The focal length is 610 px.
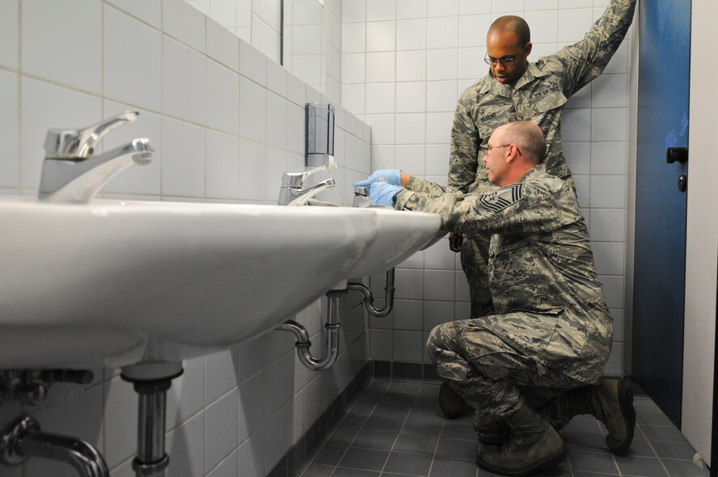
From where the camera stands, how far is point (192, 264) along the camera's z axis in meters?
0.47

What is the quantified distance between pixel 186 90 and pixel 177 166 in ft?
0.52

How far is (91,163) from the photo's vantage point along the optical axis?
1.68 feet

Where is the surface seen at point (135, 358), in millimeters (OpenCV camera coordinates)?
(-221, 118, 601)

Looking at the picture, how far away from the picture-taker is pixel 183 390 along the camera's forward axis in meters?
1.21

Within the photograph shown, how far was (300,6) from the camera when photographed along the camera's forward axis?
7.64 ft

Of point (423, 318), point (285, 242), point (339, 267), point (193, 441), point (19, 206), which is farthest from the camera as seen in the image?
point (423, 318)

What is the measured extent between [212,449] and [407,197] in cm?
95

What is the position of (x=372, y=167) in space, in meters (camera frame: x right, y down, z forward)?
(0.06, -0.34, 2.95)

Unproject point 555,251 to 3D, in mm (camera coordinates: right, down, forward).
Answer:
(619, 39, 1915)

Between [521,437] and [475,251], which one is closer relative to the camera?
[521,437]

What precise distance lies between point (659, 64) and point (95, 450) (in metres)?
2.32

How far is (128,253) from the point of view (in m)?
0.43

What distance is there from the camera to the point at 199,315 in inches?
21.2

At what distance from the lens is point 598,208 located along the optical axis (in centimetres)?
273

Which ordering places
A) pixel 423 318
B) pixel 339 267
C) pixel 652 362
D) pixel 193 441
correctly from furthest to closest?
pixel 423 318
pixel 652 362
pixel 193 441
pixel 339 267

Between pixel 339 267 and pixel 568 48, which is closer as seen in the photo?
pixel 339 267

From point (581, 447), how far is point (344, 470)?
0.83 m

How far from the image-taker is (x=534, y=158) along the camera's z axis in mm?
1999

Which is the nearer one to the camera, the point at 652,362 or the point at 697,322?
the point at 697,322

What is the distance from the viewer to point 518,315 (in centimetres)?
188

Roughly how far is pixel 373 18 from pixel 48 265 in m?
2.74

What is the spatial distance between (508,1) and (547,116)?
0.63 metres
